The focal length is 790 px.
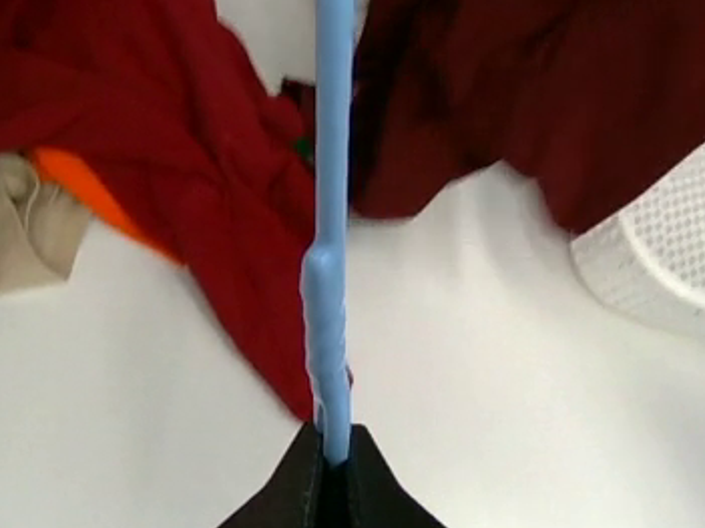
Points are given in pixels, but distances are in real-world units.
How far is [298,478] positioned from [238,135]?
0.393 m

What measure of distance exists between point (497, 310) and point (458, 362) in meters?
0.055

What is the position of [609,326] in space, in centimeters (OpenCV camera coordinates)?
(19.6, 4.8, 59.5)

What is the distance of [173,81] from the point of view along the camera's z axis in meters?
0.482

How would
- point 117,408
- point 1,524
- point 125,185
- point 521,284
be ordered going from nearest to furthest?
1. point 1,524
2. point 117,408
3. point 125,185
4. point 521,284

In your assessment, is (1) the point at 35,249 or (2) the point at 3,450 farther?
(1) the point at 35,249

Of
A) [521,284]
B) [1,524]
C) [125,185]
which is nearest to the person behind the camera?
[1,524]

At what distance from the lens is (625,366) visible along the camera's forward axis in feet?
1.919

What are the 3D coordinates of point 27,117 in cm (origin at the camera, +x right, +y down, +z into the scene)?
(-17.6, -7.9, 43.1)

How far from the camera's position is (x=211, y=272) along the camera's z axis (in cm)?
47.1

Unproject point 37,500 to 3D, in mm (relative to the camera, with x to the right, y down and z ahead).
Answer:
(-167, 125, 401)

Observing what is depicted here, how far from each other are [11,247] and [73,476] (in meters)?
0.131

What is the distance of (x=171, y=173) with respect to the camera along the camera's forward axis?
0.474 m

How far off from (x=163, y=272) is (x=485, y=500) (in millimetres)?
250

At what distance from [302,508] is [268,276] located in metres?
0.394

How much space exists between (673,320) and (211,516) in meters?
0.362

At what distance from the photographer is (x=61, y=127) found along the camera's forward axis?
17.57 inches

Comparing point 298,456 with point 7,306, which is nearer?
point 298,456

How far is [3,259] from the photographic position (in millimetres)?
435

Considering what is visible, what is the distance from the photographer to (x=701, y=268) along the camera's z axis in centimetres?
65.5

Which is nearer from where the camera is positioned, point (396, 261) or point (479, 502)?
point (479, 502)

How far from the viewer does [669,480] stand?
555mm

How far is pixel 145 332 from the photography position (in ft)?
1.516
